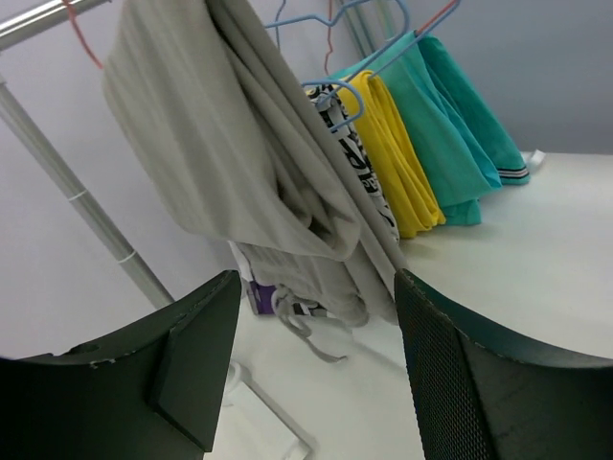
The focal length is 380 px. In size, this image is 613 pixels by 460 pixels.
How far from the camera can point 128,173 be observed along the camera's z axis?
582mm

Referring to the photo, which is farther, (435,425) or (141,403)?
(435,425)

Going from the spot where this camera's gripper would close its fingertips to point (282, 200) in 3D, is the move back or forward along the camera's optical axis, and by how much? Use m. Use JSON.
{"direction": "forward", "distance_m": 0.090}

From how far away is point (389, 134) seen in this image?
468mm

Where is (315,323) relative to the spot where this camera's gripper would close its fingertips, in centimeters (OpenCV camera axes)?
(0.5, 12.1, 41.6)

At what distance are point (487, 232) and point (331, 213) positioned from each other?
381 mm

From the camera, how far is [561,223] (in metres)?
0.483

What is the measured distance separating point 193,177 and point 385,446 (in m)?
0.326

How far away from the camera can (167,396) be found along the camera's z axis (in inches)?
3.17

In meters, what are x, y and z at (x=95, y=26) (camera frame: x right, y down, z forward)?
(-0.303, -0.286, 0.518)

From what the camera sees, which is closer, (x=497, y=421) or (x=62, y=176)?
(x=497, y=421)

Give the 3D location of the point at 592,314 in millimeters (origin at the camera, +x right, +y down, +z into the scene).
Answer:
(289, 87, 380)

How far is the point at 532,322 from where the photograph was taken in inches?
15.92

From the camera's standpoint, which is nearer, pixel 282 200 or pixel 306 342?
pixel 282 200

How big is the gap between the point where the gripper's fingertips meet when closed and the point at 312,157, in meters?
0.096

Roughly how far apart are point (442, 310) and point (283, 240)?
160 millimetres

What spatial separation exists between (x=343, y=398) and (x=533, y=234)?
326mm

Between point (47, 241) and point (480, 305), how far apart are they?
59.9 centimetres

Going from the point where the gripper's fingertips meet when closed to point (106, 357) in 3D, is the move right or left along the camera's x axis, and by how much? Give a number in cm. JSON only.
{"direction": "left", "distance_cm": 3.6}

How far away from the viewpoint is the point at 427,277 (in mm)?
526

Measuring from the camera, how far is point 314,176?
8.91 inches

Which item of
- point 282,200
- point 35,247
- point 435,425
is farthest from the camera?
point 35,247

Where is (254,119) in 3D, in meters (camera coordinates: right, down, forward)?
(-0.034, -0.065, 0.219)

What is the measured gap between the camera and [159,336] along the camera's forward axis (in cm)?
8.2

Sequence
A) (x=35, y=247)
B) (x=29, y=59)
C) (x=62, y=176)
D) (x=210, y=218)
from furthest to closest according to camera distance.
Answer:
(x=35, y=247)
(x=29, y=59)
(x=62, y=176)
(x=210, y=218)

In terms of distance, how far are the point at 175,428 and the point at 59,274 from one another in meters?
0.582

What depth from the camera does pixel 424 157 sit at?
517 millimetres
